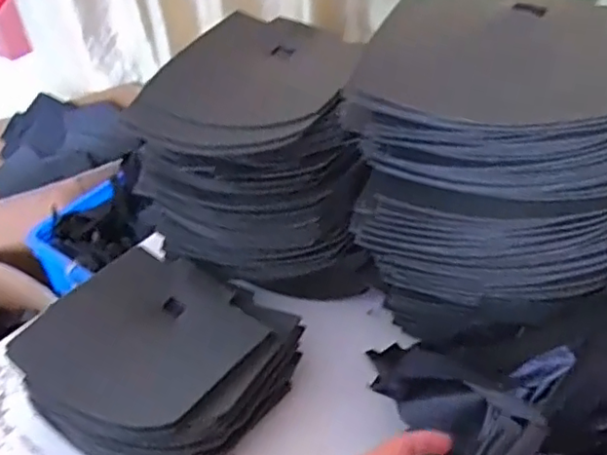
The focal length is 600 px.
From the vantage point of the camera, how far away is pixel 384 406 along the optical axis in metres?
0.608

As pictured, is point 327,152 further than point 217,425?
Yes

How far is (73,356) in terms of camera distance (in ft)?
2.027

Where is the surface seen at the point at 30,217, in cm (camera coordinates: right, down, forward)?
(-58.3, -2.1, 126.4)

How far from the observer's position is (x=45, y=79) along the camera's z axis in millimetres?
1516

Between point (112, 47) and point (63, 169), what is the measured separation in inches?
13.28

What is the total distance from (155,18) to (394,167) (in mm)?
912

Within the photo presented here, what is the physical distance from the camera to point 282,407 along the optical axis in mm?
582

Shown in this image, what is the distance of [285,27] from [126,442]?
0.485 m

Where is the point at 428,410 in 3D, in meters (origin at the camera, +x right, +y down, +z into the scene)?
(0.103, 0.152, 0.503)

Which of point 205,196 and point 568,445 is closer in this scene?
point 568,445

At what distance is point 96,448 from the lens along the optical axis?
1.881ft

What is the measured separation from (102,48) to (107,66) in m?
0.047

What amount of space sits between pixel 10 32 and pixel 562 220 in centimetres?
168.3

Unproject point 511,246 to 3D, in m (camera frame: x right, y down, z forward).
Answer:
(0.182, 0.017, 0.533)

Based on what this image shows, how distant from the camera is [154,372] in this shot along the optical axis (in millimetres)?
624

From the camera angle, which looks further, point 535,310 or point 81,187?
point 81,187

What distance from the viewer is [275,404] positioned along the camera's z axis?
57.5cm

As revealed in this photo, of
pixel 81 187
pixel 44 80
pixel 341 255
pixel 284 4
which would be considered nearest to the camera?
pixel 341 255

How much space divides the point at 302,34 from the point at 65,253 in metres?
0.624

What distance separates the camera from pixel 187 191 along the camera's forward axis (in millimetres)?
654

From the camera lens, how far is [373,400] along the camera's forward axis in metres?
0.610

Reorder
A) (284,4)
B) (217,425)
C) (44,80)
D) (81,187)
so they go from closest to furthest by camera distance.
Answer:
(217,425) < (284,4) < (81,187) < (44,80)
